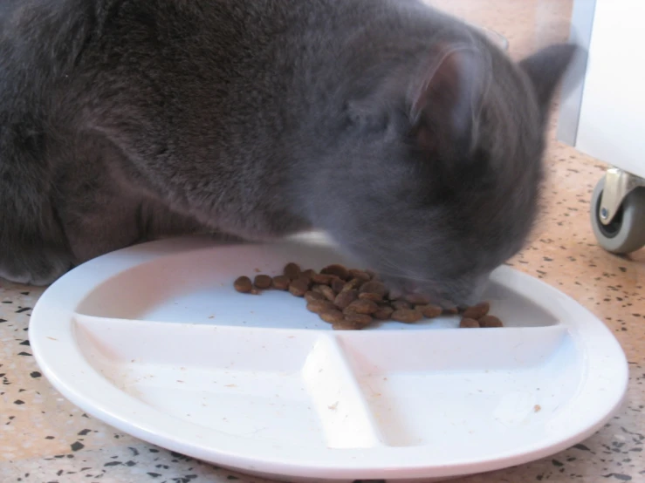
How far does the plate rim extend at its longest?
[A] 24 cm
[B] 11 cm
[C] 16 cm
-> A
